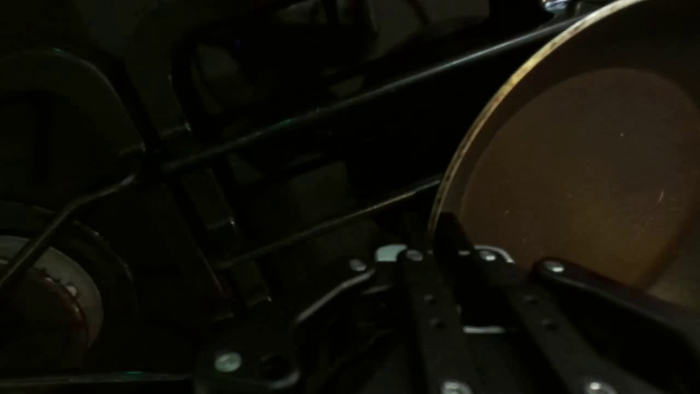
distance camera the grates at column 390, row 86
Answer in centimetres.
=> It's about 16.8 centimetres away.
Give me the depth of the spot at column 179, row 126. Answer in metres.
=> Looks like 0.185 metres.
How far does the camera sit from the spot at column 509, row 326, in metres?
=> 0.093 metres from the camera.
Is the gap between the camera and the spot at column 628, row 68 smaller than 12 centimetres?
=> no
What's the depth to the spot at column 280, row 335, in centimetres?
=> Its depth is about 9.2 centimetres.
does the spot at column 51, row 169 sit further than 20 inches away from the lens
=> no
